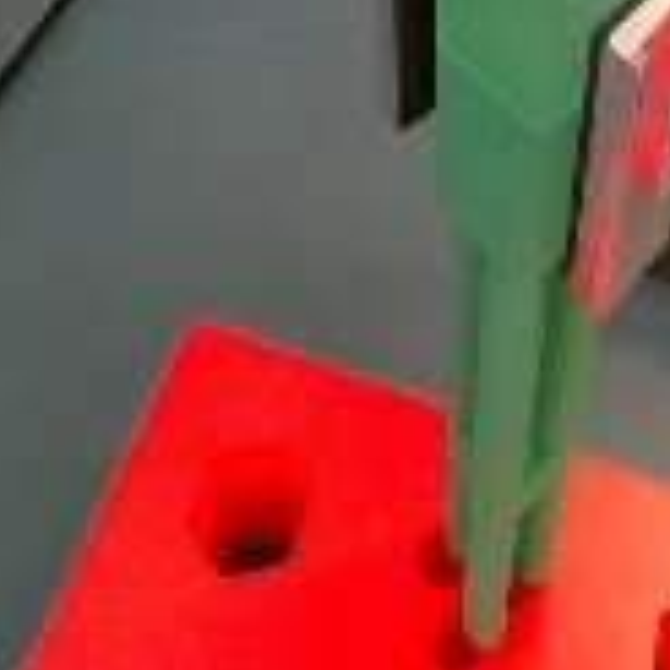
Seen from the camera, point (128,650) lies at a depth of 237 millimeters.
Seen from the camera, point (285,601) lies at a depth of 241 millimeters.
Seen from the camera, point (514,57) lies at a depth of 123 millimeters.
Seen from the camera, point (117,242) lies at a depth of 374 millimeters.
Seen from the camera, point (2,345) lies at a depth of 351 millimeters.
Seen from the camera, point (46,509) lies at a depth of 316 millimeters.
